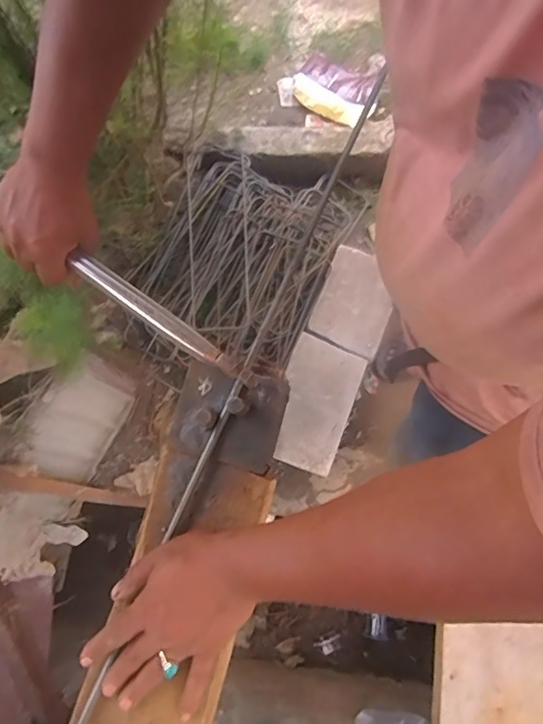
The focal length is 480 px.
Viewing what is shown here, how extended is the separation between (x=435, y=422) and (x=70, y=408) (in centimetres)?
84.3

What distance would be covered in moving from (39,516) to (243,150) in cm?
108.2

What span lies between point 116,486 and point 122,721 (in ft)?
3.13

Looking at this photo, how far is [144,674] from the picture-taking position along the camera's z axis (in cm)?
40.5

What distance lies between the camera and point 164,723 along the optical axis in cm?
40.5

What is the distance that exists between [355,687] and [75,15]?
1.71 meters

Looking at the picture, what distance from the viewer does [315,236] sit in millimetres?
1357

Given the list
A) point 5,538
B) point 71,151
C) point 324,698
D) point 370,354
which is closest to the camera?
point 71,151

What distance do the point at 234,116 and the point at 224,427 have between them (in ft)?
4.04

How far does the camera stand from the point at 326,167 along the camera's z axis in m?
1.36

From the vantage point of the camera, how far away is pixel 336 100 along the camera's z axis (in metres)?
1.44

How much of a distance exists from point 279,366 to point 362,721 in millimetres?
915

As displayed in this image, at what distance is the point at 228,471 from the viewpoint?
0.45m

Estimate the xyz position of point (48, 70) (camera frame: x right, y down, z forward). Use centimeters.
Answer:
(-17.8, -23.2, 38.3)

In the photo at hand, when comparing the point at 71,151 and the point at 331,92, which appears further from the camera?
the point at 331,92

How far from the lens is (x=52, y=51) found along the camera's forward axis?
0.38m

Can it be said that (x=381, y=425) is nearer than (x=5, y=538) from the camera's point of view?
No

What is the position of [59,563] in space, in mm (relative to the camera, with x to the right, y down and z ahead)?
(-558, 531, 1267)

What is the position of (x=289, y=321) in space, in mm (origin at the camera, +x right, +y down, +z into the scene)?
(50, -111, 1338)

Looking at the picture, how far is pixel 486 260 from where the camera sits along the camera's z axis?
0.911ft

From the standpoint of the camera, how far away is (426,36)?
250 mm

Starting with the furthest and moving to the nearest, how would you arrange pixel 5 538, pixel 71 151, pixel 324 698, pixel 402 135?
pixel 324 698 → pixel 5 538 → pixel 71 151 → pixel 402 135

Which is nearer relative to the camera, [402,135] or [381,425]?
[402,135]
